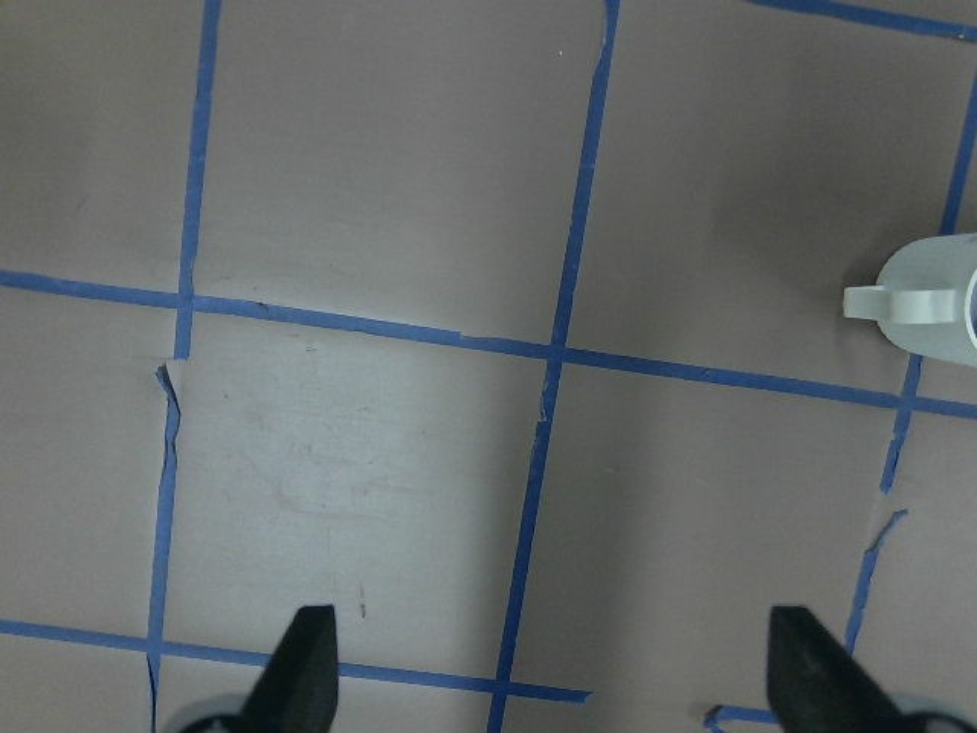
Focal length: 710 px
How far is the cup near (x=921, y=301) from the end effector fingertips (mm)? Use a full sentence.
The Euclidean distance from the gripper fingertips to the cup near (x=921, y=301) is 328 mm.
